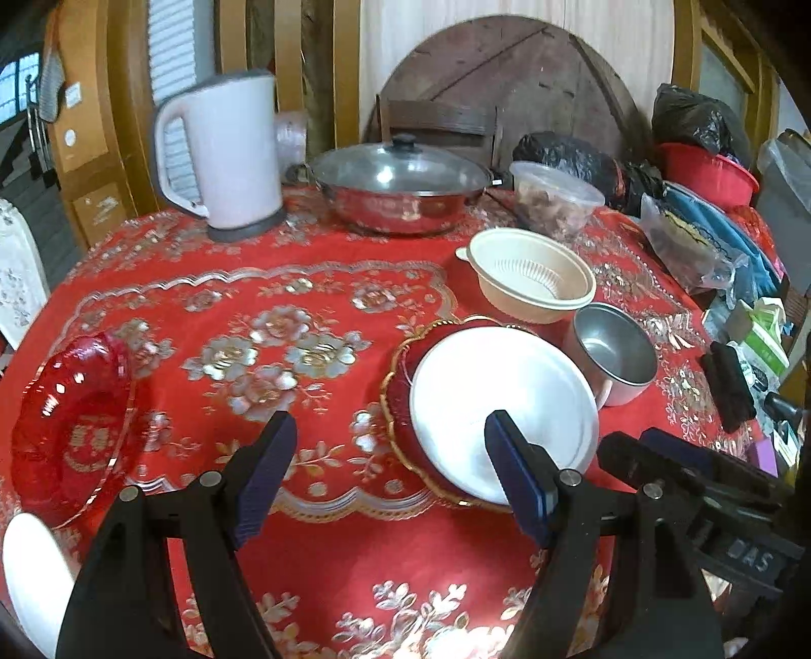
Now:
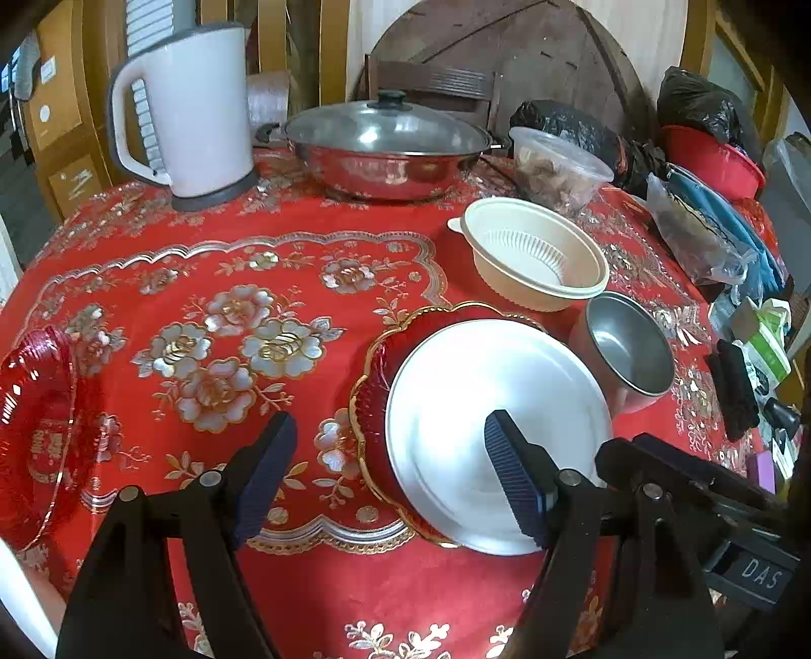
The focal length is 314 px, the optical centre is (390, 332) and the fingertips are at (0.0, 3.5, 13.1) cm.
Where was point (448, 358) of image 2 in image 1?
[458, 357]
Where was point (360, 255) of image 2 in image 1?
[382, 282]
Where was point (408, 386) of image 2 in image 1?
[426, 382]
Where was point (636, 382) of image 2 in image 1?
[621, 376]
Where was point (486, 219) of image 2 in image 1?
[488, 248]
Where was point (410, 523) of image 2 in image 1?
[435, 490]
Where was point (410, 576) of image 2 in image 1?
[433, 539]
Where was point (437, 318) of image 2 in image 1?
[449, 329]
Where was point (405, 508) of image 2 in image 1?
[431, 478]
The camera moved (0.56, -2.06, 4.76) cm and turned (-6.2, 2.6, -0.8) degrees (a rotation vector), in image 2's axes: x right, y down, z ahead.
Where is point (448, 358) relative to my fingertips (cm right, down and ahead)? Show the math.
In image 1: (458, 357)
Lens distortion: small
Without the rotation = (458, 357) rotated by (6.2, -2.6, 0.8) degrees = (443, 324)
Parallax in y = 324 - 358 = -34 px
Pixels from centre = 324 - 332 = -8 px
Depth = (focal length · move down - pixels from centre · move ahead) / parallax = (314 · (-2.06) - (-8) · 4.76) / (-34) = (-646.84 - (-38.08)) / (-34) = -608.76 / (-34) = 17.9 cm
Right of the camera = (x - centre x) · depth / focal length = (448 - 390) · 17.9 / 314 = 3.3 cm
Down from the camera = (y - centre y) · depth / focal length = (358 - 332) · 17.9 / 314 = 1.5 cm
From the fingertips = (right, down, depth) - fingertips = (3.3, 1.5, 17.9) - (0.0, 3.5, 13.1) = (3.3, -2.0, 4.8) cm
Between the fingers? no
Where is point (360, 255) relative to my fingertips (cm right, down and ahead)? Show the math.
In image 1: (382, 282)
Lens distortion: small
Without the rotation = (382, 282) rotated by (6.2, -2.6, 0.8) degrees = (368, 246)
Parallax in y = 246 - 255 = -9 px, too small to triangulate
Depth by eye ≈ 28.7 cm
Right of the camera ≈ -2.8 cm
Down from the camera ≈ -7.2 cm
From the fingertips = (right, down, depth) - fingertips = (-2.8, -7.2, 28.7) - (0.0, 3.5, 13.1) = (-2.8, -10.7, 15.6) cm
Between the fingers? no
